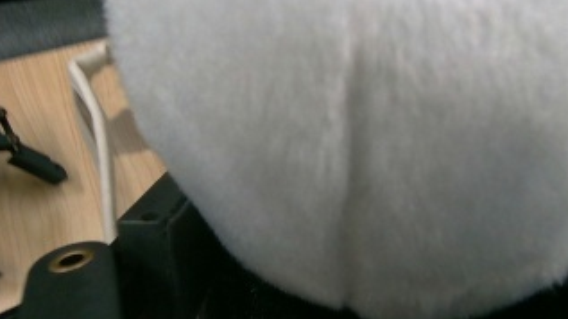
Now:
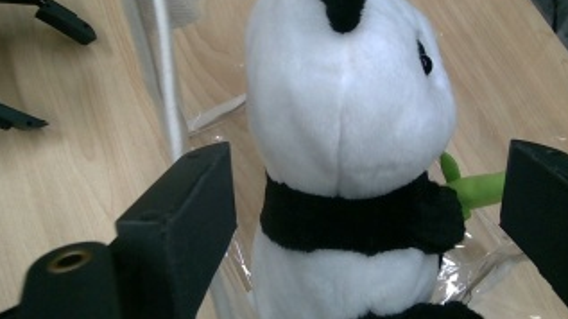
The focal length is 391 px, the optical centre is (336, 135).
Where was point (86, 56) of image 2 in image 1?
[56, 196]
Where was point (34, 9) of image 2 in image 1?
[8, 156]
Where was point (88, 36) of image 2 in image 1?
[58, 177]
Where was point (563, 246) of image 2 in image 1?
on the gripper
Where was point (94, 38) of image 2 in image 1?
[64, 178]
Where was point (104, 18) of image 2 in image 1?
[79, 157]
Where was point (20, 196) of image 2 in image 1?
out of view
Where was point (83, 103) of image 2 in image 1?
[46, 246]
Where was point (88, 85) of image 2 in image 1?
[54, 226]
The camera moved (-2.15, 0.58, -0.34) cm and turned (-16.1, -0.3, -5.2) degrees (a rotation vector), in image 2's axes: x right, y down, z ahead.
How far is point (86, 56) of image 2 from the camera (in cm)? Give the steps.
In image 1: (56, 196)
Lens distortion: small
With the camera's turn undone = (56, 196) rotated by (16.1, 0.3, 5.2) degrees = (58, 60)
Shift in x = 58 - 86 = -28 px
Pixels from centre = 58 - 336 = -278 px
Depth = (focal length · move right - pixels from centre · move ahead) / shift = (391 · (-2.15) - (-278) · (-0.34)) / (-28) = (-840.65 - 94.52) / (-28) = -935.17 / (-28) = 33.4 cm
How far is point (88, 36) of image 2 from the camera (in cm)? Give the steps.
In image 1: (58, 177)
Lens distortion: small
With the camera's turn undone = (58, 177) rotated by (16.1, 0.3, 5.2) degrees = (58, 41)
Shift in x = 58 - 88 = -30 px
Pixels from centre = 58 - 336 = -278 px
Depth = (focal length · move right - pixels from centre · move ahead) / shift = (391 · (-2.15) - (-278) · (-0.34)) / (-30) = (-840.65 - 94.52) / (-30) = -935.17 / (-30) = 31.2 cm
